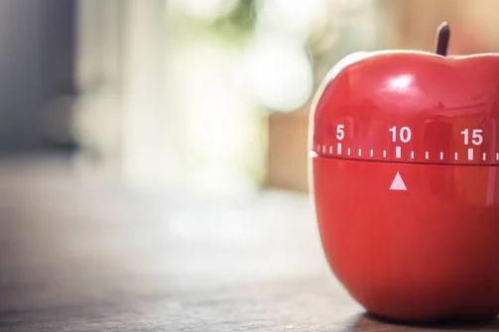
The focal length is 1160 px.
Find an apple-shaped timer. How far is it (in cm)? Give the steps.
Position in the image: (434, 180)
Endpoints: (434, 320), (442, 26)
Apparent size = sqrt((442 - 434)**2 + (320 - 26)**2) = 294 px
Actual size ~ 7.4 cm
Distance from the camera = focal length * actual size / apparent size = 1160 * 7.4 / 294 = 29.2 cm
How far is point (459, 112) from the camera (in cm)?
28.5
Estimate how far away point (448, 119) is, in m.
0.28
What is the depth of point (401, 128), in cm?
28.7
